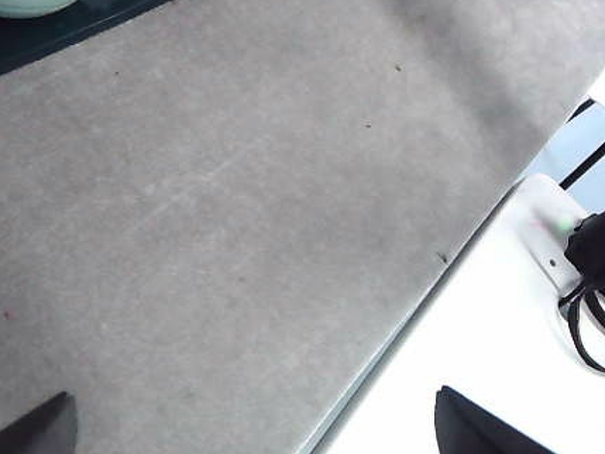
Operator: Looking at this photo, what's the depth of point (x=102, y=161) (mm)?
Robot: Looks like 348mm.
Operator: Straight-line distance, point (x=240, y=61) to point (x=299, y=72) (mm)?
Robot: Just about 46mm.
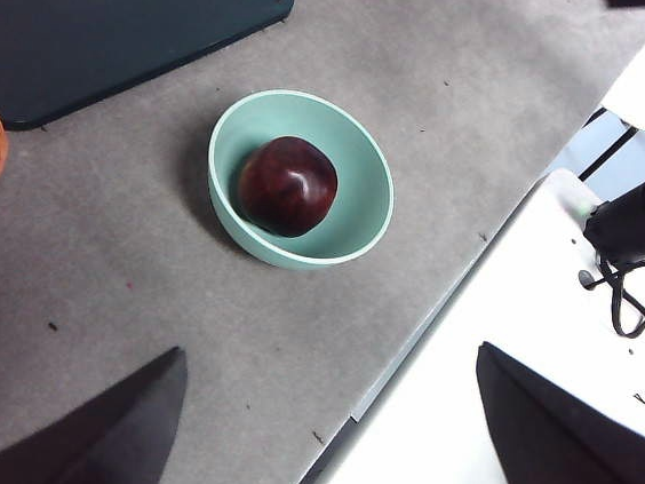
Operator: Looking at this photo, what's the depth of point (x=382, y=20) (mm)?
Robot: Looks like 491mm.
Operator: Straight-line distance, point (x=382, y=20) to point (x=269, y=269) (mm)?
Robot: Just about 288mm.
